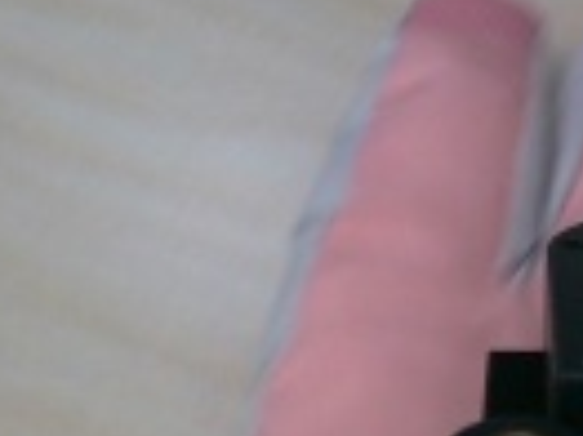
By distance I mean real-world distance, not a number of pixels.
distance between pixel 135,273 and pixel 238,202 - 1 in
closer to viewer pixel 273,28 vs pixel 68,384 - pixel 68,384
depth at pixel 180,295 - 7 in
